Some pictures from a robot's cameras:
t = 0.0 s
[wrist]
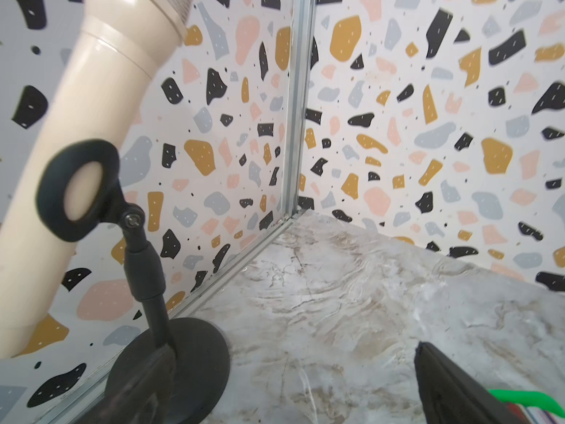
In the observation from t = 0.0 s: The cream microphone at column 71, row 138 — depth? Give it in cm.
13.5 cm
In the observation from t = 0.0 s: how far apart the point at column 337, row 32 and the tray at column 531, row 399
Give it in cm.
55.0 cm
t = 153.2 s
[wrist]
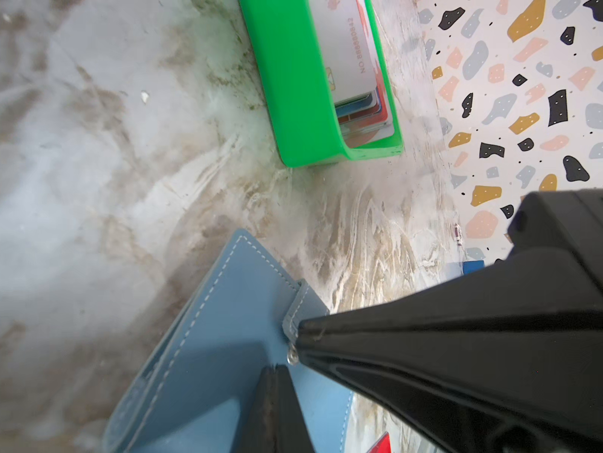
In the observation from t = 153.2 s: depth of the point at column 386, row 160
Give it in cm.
28.0 cm
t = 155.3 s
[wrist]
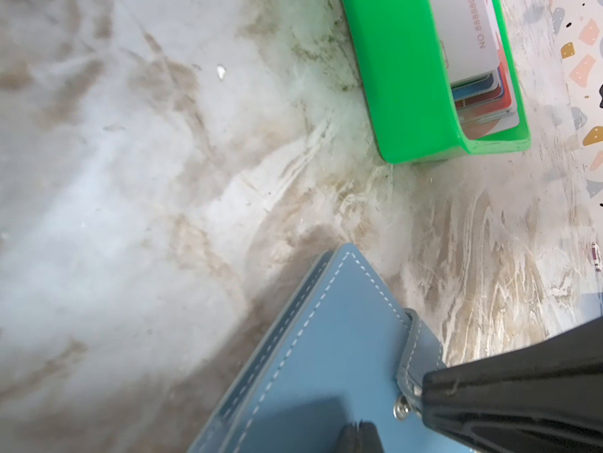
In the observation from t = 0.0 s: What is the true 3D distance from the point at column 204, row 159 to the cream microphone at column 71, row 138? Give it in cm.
24.6 cm
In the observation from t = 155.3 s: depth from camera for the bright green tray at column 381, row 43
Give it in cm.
13.4 cm
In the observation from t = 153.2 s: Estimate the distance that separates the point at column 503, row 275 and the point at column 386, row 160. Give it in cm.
22.4 cm
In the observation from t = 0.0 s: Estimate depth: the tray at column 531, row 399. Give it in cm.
21.6 cm
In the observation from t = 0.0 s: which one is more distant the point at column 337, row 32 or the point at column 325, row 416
the point at column 337, row 32
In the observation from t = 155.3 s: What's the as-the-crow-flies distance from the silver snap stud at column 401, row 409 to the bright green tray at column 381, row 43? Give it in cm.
12.5 cm
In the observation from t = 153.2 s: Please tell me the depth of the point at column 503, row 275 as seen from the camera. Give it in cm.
7.2 cm
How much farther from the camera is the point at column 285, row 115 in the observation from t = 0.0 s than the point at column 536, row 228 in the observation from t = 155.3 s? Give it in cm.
26.4 cm
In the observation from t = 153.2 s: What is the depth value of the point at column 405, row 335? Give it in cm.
7.1 cm
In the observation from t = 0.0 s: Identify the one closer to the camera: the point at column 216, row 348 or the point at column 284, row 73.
the point at column 216, row 348
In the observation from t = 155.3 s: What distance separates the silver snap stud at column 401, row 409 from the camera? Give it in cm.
9.6 cm
